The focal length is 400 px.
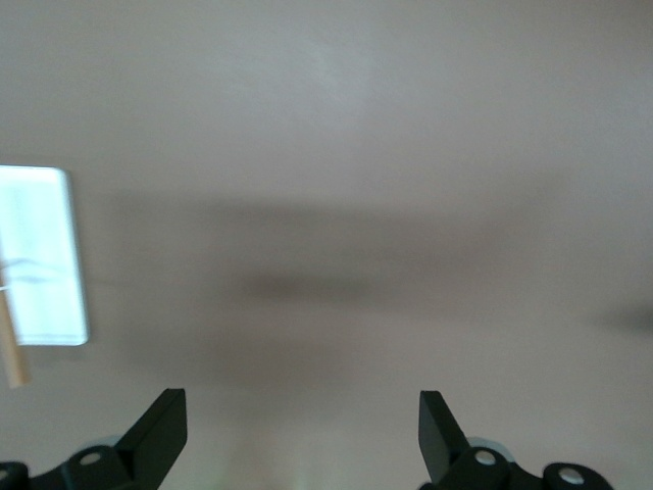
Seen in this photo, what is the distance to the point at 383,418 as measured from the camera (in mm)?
608

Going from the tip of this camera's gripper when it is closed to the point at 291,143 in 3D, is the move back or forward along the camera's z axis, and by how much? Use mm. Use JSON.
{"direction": "forward", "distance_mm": 322}

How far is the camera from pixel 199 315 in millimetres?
547

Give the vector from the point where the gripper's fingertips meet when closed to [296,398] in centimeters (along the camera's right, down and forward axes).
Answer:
(-4.0, 16.2, 42.8)

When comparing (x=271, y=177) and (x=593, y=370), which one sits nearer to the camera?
(x=271, y=177)

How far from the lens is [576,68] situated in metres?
0.475

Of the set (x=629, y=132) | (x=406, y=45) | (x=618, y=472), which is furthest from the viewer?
(x=618, y=472)

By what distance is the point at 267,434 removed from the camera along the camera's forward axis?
609mm

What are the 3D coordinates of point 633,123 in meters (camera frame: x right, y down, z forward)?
(0.384, -0.160, 0.496)

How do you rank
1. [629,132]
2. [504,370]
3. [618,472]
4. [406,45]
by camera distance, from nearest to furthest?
[406,45], [629,132], [504,370], [618,472]

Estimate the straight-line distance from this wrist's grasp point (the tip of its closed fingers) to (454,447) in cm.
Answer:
6.9

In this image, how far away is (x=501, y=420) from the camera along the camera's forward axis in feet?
2.028

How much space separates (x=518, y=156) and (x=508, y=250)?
125 millimetres

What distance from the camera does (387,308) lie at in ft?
1.822

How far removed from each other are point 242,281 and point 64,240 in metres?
0.232

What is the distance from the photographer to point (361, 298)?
1.803 feet

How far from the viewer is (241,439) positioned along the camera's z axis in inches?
24.01

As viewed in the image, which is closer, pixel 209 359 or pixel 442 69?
pixel 442 69

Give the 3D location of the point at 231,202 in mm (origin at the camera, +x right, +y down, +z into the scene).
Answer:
(-126, -60, 504)

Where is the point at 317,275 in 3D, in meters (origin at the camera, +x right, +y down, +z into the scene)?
(-0.016, 0.035, 0.537)

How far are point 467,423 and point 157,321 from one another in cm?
49.3

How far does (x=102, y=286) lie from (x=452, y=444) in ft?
1.763

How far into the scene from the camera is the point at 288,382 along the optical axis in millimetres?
583

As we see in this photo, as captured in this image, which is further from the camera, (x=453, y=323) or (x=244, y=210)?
(x=453, y=323)

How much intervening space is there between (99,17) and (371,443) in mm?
677

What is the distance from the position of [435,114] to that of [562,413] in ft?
1.662

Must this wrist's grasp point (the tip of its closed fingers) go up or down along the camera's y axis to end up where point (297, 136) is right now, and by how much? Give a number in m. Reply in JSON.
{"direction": "up", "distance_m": 0.201}
